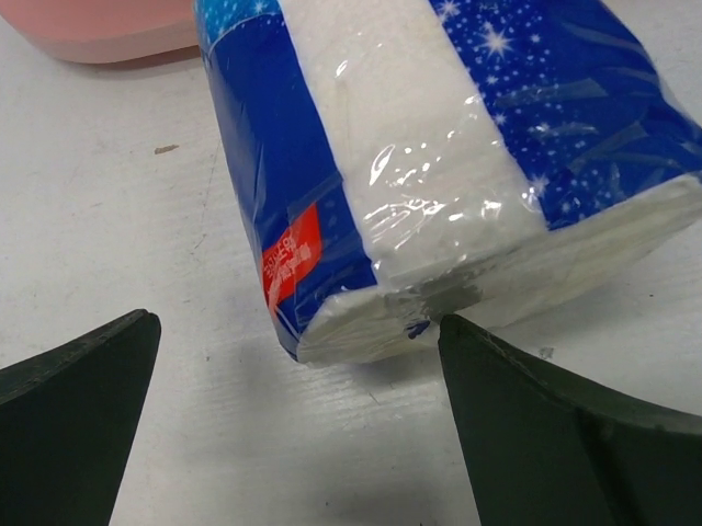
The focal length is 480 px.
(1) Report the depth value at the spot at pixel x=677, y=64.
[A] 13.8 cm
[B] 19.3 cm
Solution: [B]
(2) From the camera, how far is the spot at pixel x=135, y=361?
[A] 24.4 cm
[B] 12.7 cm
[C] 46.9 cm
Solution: [B]
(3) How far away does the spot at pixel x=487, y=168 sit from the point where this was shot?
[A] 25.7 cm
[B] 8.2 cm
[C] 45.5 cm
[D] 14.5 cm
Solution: [B]
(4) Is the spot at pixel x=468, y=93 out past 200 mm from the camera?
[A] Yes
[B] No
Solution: [B]
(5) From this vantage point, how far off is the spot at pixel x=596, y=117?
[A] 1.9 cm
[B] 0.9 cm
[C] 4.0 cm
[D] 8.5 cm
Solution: [D]
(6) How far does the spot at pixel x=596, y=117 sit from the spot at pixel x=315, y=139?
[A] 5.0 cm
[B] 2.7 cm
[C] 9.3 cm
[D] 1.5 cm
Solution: [A]
